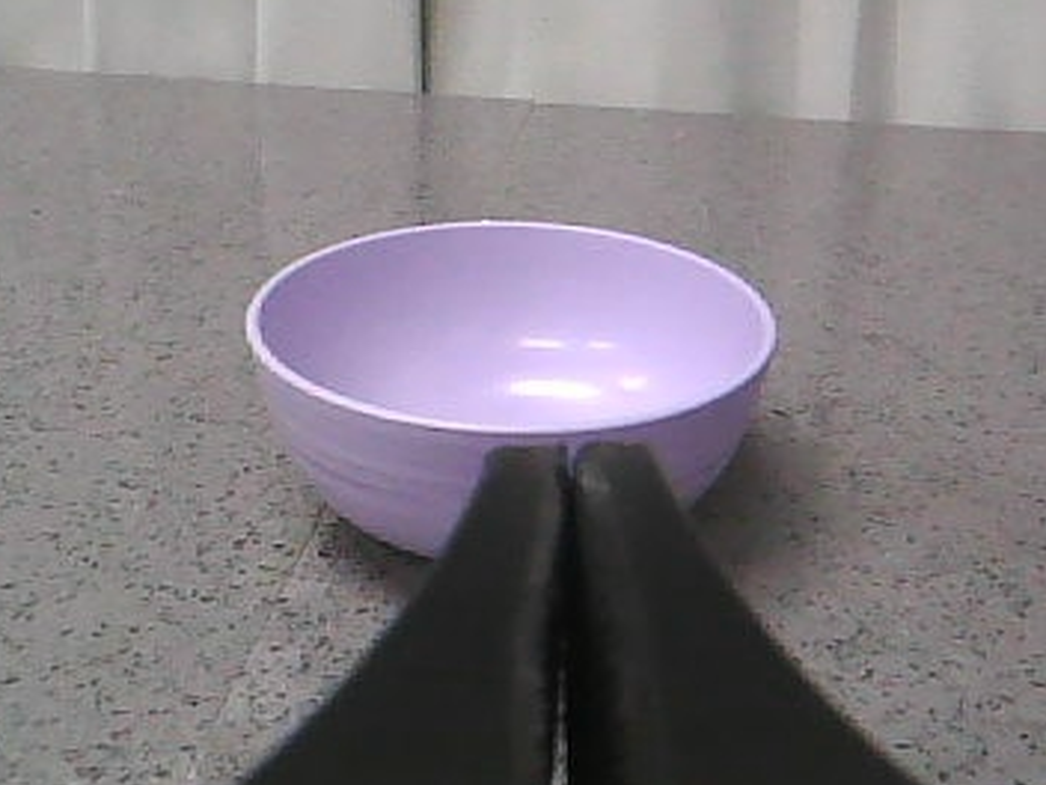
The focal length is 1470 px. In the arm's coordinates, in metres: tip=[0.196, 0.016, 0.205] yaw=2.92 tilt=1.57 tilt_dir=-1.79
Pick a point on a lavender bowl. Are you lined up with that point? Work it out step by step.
Lavender bowl: pixel (420, 349)
Where the gripper would land if lowered vertically: below the image
Offset right in the image ≈ -0.032 m
Offset up in the image ≈ 0.275 m
Image right, in the arm's axes = (cos(yaw), sin(yaw)) = (cos(2.92), sin(2.92)) = (-0.976, 0.220)
Image up, in the arm's axes = (-sin(yaw), cos(yaw)) = (-0.220, -0.976)
Move = offset right × image right + offset up × image up = -0.032 × (-0.976, 0.220) + 0.275 × (-0.220, -0.976) = (-0.029, -0.275) m
New position = tip + move = (0.196, 0.016) + (-0.029, -0.275) = (0.167, -0.259) m
Distance to move = √((-0.029)² + (-0.275)²) = 0.277 m
Lined up (within 0.02 m)? 0.277 ≥ 0.02, so no
